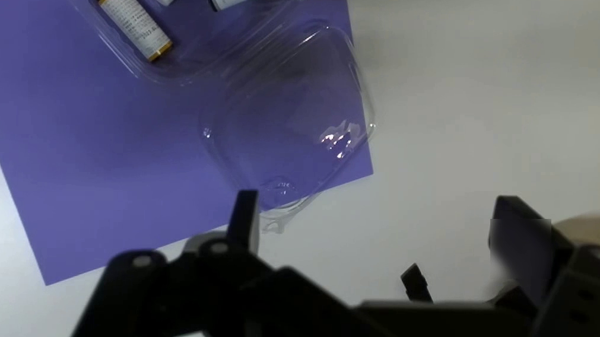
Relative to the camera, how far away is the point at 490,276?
0.604m

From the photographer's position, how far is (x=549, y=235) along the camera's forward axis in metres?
0.128

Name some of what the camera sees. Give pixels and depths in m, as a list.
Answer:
- purple sheet (75, 181): 0.348 m
- backpack strap (415, 282): 0.533 m

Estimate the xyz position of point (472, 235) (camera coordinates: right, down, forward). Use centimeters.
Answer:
(22.7, 8.8, 57.6)

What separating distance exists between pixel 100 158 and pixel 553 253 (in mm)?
329

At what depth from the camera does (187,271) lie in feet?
0.371

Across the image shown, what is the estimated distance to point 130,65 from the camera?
0.353 m

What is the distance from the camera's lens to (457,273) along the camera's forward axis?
1.877 feet

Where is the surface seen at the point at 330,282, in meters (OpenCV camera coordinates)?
(0.033, 0.124, 0.478)

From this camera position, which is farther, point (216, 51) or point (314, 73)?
point (314, 73)

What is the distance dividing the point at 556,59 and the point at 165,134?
0.543 m

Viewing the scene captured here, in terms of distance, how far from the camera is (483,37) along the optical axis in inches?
21.14

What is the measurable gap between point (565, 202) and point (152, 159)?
605 mm

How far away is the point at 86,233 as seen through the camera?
0.357m

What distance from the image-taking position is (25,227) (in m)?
0.336

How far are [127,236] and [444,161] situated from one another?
36.8 centimetres

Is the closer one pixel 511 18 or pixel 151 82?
pixel 151 82

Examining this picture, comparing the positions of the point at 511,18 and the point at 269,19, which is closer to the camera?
the point at 269,19
